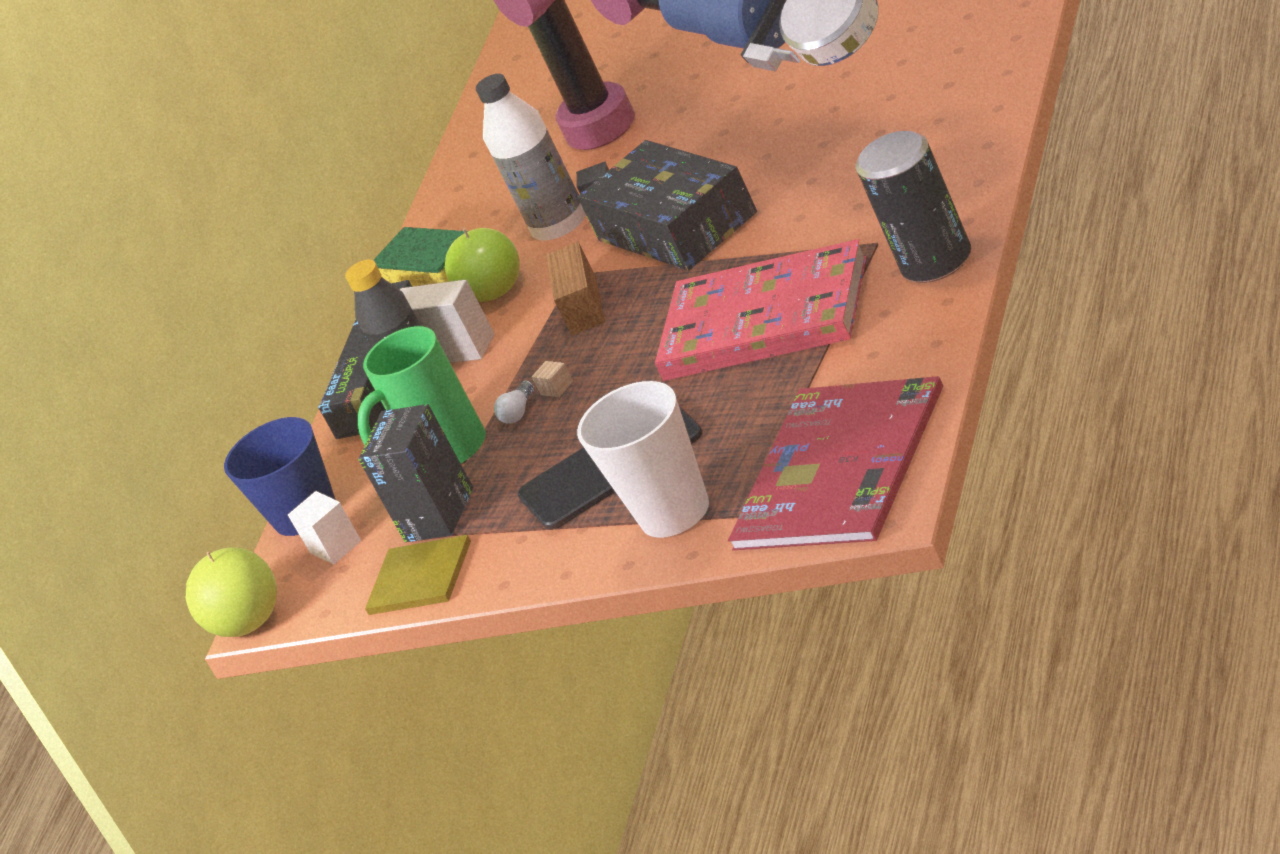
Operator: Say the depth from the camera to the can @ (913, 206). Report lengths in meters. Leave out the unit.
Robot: 3.10
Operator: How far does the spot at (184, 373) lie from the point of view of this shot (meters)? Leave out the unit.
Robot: 3.52
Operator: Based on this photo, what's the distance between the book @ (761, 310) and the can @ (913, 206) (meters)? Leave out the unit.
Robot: 0.17
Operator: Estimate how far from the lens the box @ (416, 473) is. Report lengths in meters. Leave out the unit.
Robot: 3.08
